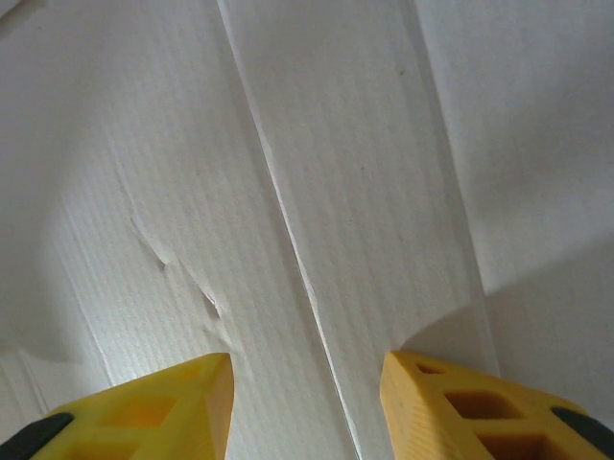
[request] How far is pixel [436, 205] from where the picture was taken?
[reply] 7.8 cm
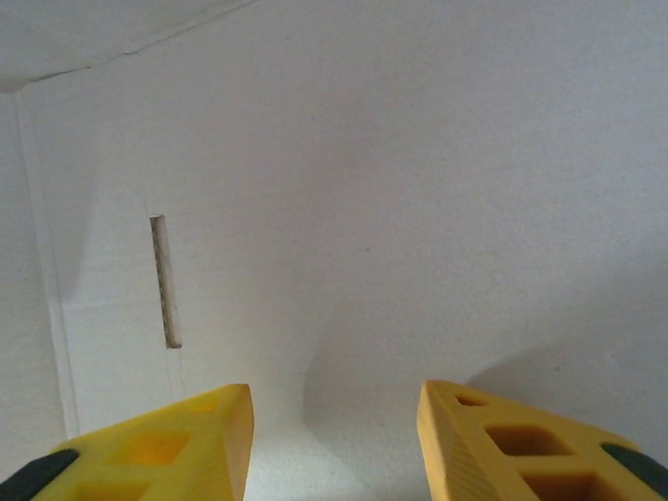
[request] How far is pixel [606, 187] from where the picture was taken?
[reply] 7.8 cm
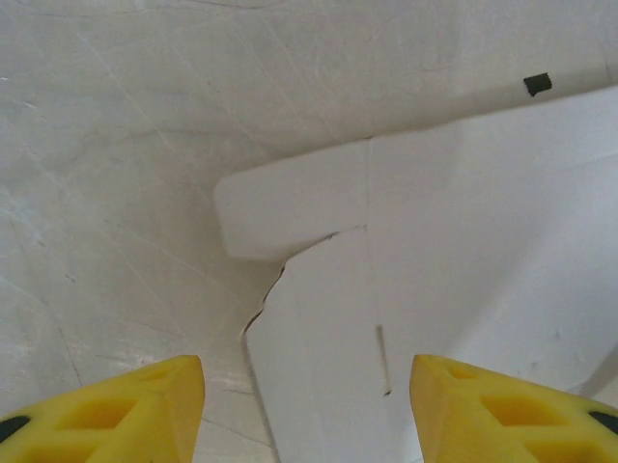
[request] How far is pixel [513, 54] from where the picture was taken?
[reply] 17.1 cm
